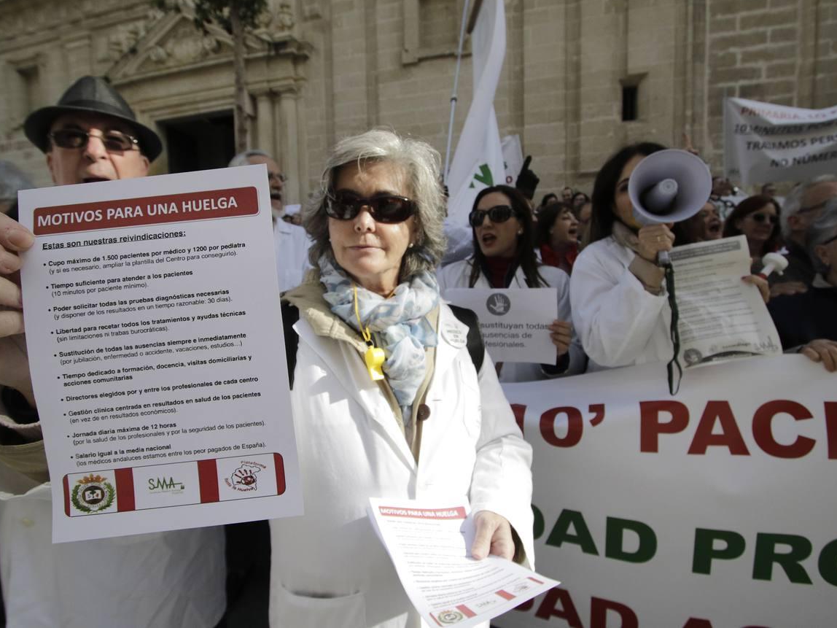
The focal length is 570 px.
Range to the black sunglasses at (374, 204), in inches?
~34.6 inches

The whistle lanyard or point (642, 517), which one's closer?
the whistle lanyard

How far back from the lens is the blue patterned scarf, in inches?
~32.6 inches

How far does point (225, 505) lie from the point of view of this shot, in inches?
~23.8 inches

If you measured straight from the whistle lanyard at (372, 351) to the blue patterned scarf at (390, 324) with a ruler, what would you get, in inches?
~2.1 inches

